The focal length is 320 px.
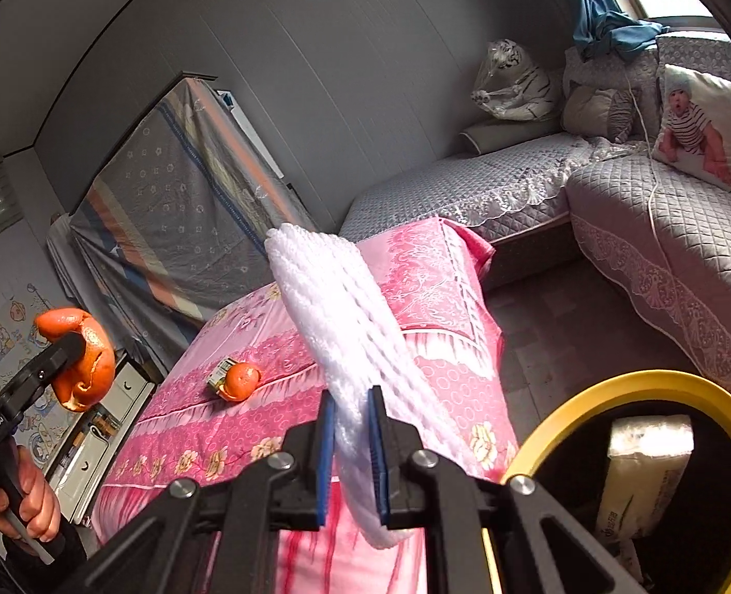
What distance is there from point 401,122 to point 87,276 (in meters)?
2.579

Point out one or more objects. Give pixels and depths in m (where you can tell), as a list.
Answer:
- pink flowered bed (432, 300): 0.427 m
- white foam fruit net (344, 342)
- white packet (644, 466)
- yellow-rimmed trash bin (546, 435): 0.217 m

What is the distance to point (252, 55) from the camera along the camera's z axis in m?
1.503

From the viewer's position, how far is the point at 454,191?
3.813 feet

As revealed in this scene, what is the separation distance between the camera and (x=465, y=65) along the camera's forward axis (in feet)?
4.909

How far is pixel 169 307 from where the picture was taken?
1.852m

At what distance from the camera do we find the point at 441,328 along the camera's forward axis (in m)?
0.380

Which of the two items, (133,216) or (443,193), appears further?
(133,216)

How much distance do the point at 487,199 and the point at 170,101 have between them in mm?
1604

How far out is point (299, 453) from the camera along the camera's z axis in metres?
0.081

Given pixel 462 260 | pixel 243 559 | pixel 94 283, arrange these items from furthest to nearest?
pixel 94 283
pixel 462 260
pixel 243 559

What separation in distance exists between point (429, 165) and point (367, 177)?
402mm

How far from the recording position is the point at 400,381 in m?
0.121

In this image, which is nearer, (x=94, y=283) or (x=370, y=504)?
(x=370, y=504)

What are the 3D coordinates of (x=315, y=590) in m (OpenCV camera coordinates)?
(-0.034, 0.217, 0.159)

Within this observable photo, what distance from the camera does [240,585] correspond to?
0.034 m

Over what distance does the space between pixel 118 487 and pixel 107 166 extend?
1.926 m

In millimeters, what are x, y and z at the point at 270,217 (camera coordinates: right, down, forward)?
(-482, -418, 1555)
